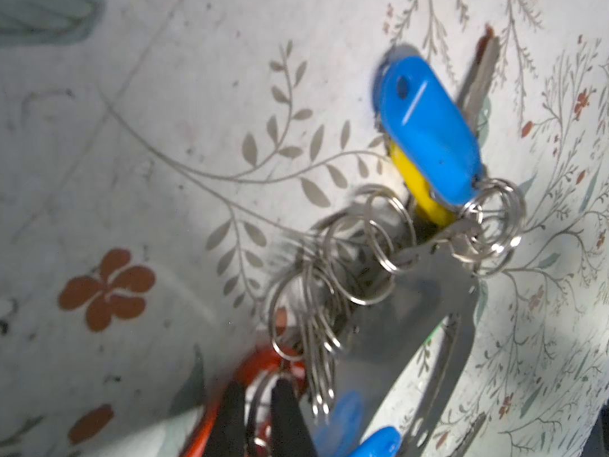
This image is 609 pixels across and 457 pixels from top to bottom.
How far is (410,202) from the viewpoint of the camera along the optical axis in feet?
0.42

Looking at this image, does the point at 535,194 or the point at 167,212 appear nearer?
the point at 167,212

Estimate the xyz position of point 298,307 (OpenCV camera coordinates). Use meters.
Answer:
(-0.003, 0.020, 0.111)

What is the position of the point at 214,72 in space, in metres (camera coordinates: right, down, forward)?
(-0.018, -0.029, 0.070)

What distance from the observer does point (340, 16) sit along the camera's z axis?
8.6 centimetres

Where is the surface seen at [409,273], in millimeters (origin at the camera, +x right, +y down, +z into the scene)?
(32, 12, 126)

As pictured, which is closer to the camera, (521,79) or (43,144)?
(43,144)

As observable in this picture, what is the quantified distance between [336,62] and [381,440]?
0.384ft

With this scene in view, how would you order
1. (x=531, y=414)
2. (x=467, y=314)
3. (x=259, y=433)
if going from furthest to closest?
(x=531, y=414)
(x=467, y=314)
(x=259, y=433)

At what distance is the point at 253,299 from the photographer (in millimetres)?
99

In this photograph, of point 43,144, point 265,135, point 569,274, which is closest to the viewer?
point 43,144

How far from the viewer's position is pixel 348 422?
13.0 centimetres

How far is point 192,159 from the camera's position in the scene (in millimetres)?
74

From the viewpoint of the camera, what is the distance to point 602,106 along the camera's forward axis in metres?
0.21

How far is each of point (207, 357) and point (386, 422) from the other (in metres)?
0.10

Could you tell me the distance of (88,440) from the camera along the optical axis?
0.08m

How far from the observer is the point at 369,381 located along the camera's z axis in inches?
5.20

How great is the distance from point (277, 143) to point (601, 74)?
193 mm

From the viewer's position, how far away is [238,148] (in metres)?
0.08

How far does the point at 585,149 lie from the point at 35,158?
249mm

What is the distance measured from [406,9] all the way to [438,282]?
8.3cm

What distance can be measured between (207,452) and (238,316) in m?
0.03

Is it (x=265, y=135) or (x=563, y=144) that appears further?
(x=563, y=144)
